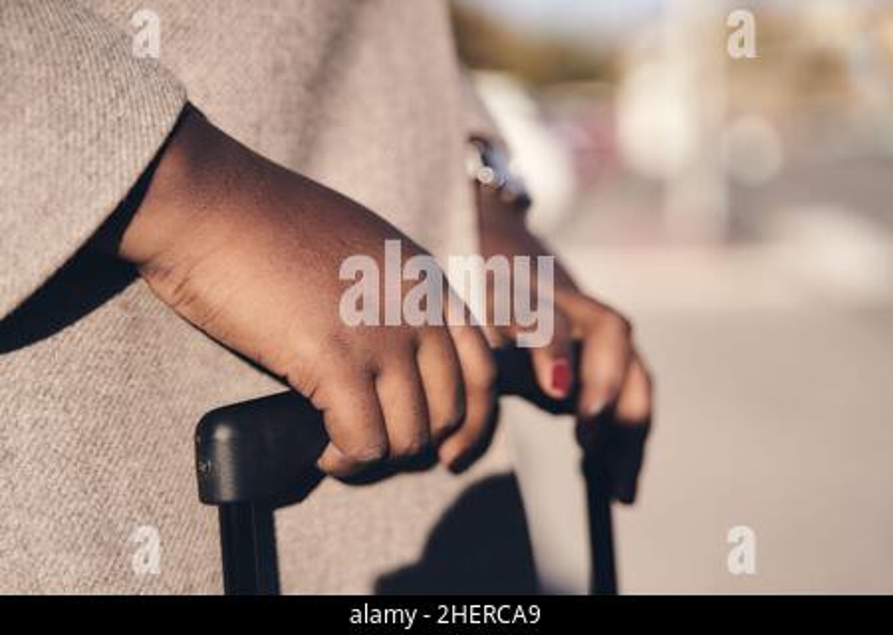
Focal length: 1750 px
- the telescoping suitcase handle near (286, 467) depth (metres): 0.70
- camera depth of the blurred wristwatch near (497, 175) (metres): 1.01
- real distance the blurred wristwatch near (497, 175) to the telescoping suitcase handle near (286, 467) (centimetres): 36
